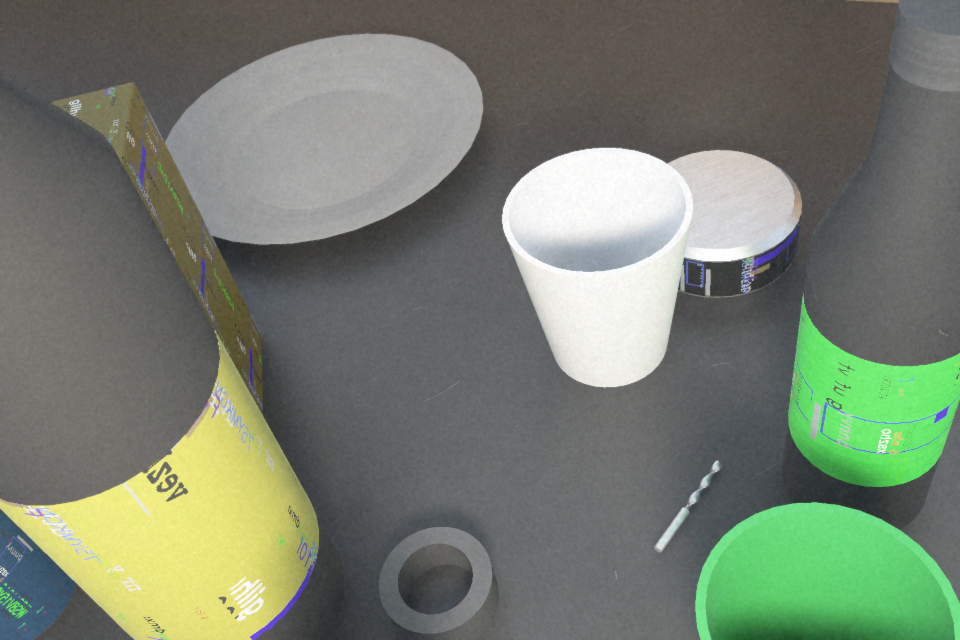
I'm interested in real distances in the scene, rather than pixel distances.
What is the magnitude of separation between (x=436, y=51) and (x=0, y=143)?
18.35 inches

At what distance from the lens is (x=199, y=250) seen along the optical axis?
18.02 inches

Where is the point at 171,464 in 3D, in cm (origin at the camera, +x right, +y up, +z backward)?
(-9.5, -4.5, -30.0)

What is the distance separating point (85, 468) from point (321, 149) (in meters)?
0.392

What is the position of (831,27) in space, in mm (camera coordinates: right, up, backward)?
(234, 195, -646)

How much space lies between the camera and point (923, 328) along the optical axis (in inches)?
12.10

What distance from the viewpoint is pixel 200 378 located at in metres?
0.303

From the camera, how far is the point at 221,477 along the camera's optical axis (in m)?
0.322

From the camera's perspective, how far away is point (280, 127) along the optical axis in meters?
0.666

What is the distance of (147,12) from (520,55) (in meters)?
0.343

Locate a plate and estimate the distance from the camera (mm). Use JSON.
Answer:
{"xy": [325, 137], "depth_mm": 650}

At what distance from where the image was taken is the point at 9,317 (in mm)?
239

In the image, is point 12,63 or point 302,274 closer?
point 302,274

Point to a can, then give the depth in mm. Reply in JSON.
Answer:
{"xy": [737, 223], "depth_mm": 491}

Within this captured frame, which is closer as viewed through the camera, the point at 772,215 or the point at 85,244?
the point at 85,244

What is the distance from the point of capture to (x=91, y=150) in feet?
0.855

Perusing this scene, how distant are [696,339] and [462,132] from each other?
0.212 meters

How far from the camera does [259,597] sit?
36.4 cm

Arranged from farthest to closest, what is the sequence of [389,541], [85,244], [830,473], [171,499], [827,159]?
[827,159]
[389,541]
[830,473]
[171,499]
[85,244]
